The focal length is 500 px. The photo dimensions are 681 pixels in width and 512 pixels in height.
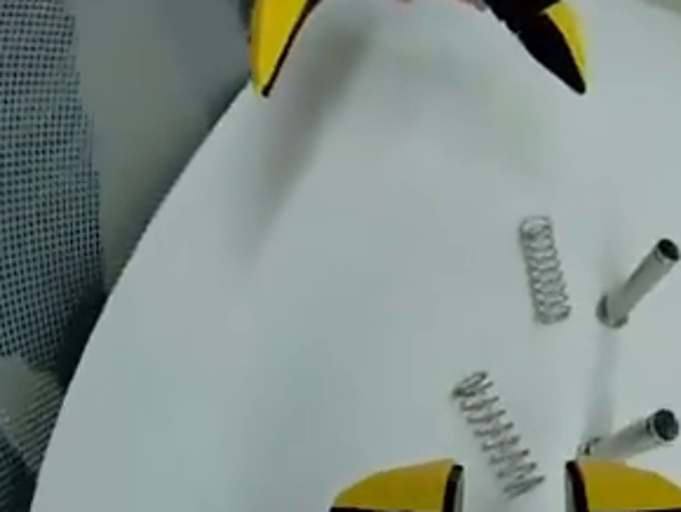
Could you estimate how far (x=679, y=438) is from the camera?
17.1cm

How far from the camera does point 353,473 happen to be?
6.94 inches

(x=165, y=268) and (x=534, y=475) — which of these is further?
(x=165, y=268)

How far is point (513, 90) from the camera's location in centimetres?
29.5

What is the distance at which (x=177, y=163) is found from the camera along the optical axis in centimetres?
27.9

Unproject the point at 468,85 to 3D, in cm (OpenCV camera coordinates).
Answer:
(7.8, -11.0, 29.7)

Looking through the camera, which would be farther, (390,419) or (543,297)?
(543,297)

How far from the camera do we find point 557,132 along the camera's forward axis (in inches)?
10.81

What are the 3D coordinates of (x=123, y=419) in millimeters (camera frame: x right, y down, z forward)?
(-96, 66, 189)

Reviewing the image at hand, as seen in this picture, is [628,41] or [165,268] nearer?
[165,268]

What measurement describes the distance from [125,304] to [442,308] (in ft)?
0.483

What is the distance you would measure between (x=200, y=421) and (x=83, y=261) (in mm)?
110

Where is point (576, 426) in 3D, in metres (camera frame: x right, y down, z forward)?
(0.093, 0.072, 0.180)

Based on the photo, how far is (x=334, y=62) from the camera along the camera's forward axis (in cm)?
30.9

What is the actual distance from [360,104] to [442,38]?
3.82 inches

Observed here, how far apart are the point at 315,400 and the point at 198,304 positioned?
0.224 ft

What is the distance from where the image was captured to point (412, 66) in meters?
0.307

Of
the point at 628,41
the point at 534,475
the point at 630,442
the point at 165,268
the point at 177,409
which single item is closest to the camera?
the point at 630,442

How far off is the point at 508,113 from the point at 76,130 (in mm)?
248

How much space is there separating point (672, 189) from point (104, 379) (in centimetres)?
32.5

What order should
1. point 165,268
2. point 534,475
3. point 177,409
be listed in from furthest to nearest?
point 165,268, point 177,409, point 534,475

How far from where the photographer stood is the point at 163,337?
20.9 centimetres

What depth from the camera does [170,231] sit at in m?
0.239
